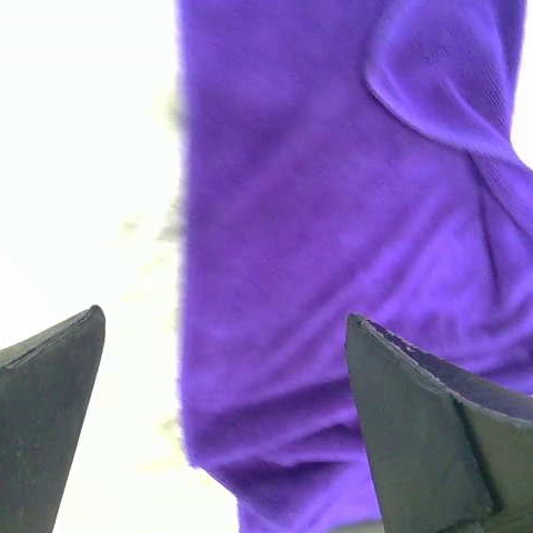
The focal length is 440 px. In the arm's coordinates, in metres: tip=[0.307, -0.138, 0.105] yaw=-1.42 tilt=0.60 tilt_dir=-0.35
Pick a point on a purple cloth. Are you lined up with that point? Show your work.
Purple cloth: pixel (359, 182)
Going straight down, the gripper lands at: (176, 243)
Offset right in the picture ≈ 0.104 m
Offset up in the picture ≈ 0.029 m
Picture right, in the arm's axes = (cos(yaw), sin(yaw)) = (cos(-1.42), sin(-1.42)) = (0.150, -0.989)
Picture up, in the arm's axes = (-sin(yaw), cos(yaw)) = (0.989, 0.150)
Move = offset right × picture right + offset up × picture up = 0.104 × (0.150, -0.989) + 0.029 × (0.989, 0.150) = (0.044, -0.099) m
New position = tip + move = (0.307, -0.138) + (0.044, -0.099) = (0.351, -0.237) m
Length of the move = √(0.044² + (-0.099)²) = 0.108 m
Lined up (within 0.02 m)? 0.108 ≥ 0.02, so no
